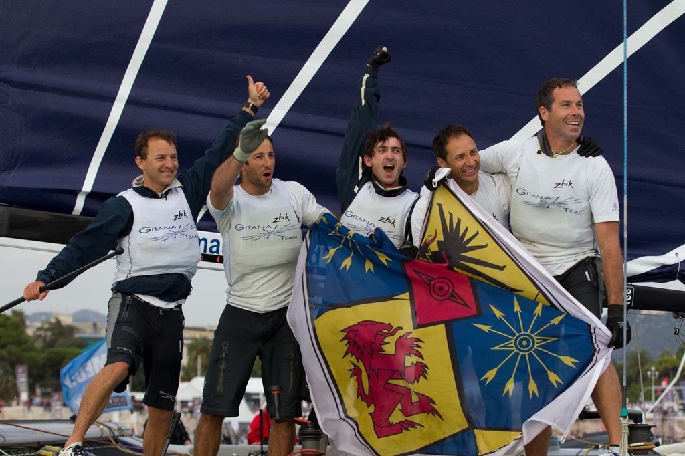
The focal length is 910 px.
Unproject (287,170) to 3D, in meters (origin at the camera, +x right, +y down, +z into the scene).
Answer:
(-0.32, -0.34, 5.38)

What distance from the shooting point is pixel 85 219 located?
15.9ft

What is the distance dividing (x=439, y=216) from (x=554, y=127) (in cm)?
69

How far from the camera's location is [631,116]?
18.1 feet

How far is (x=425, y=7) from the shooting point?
532cm

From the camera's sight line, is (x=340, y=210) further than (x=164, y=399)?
Yes

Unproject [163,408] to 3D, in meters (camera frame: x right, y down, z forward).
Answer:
(-0.88, 0.89, 4.47)

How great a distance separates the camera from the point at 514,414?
393 centimetres

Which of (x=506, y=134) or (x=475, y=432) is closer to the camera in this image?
(x=475, y=432)

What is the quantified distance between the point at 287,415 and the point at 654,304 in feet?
7.75

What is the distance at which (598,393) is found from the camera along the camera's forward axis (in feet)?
13.1

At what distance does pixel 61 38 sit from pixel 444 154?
87.7 inches

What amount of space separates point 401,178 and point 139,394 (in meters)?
61.3

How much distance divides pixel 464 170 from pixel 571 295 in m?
0.80

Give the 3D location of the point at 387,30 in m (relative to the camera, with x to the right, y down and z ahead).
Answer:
(0.27, -1.17, 5.38)

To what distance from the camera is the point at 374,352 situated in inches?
165

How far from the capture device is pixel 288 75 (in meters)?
5.33

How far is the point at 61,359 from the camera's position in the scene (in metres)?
67.1

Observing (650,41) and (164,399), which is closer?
(164,399)

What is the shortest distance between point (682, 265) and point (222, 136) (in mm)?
2863

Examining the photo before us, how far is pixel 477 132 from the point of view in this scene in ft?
18.1
